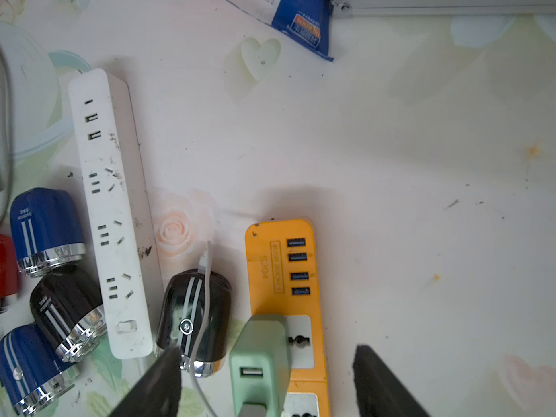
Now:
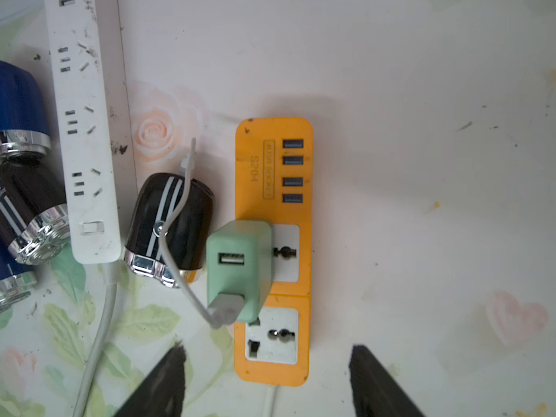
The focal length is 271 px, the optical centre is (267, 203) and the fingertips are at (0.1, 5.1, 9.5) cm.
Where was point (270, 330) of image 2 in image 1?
[293, 414]
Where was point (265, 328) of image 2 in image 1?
[289, 413]
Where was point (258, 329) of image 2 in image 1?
[282, 415]
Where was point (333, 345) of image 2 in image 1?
[352, 416]
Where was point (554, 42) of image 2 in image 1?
[523, 123]
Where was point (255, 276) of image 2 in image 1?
[273, 385]
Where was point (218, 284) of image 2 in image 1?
[242, 395]
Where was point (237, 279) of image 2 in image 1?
[258, 389]
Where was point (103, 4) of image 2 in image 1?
[124, 133]
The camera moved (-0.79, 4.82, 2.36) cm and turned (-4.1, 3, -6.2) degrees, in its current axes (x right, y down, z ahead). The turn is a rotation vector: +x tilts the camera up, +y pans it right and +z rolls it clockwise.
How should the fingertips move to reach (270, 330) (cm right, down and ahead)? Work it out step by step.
Same point in image 1: (293, 414)
Lens distortion: small, but non-square pixels can throw off triangulation
Depth by eye: about 17.7 cm
Right of the camera: about 0.2 cm
Down from the camera: about 7.7 cm
From the fingertips = (right, down, depth) - fingertips = (0.2, 7.7, 17.7) - (0.1, 5.1, 9.5) = (0.1, 2.6, 8.2) cm
Would closing now pinch that exact spot? no
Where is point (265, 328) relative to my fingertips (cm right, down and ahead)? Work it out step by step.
Same point in image 1: (289, 413)
Lens distortion: small, but non-square pixels can throw off triangulation
Depth by eye: about 17.6 cm
Right of the camera: about -0.1 cm
Down from the camera: about 7.6 cm
From the fingertips = (right, down, depth) - fingertips = (-0.1, 7.6, 17.6) - (0.1, 5.1, 9.5) = (-0.2, 2.5, 8.1) cm
Would closing now pinch that exact spot? no
